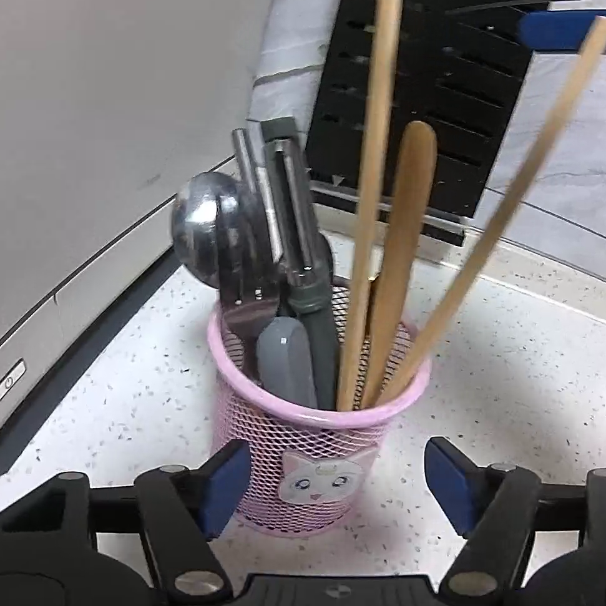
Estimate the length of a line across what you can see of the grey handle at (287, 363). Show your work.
Actual size ≈ 1.9 cm
Endpoints: (256, 367), (311, 360)
Size in pixels = √((311 − 256)² + (367 − 360)²) = 55 px
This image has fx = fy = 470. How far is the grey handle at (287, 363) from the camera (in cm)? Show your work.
Distance = focal length × actual size ÷ size in pixels = 470 × 1.9 ÷ 55 = 16.2 cm
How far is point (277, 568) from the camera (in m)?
0.20
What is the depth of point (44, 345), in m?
0.21
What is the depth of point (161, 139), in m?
0.26
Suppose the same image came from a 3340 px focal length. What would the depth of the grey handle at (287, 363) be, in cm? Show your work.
Distance = focal length × actual size ÷ size in pixels = 3340 × 1.9 ÷ 55 = 115.4 cm
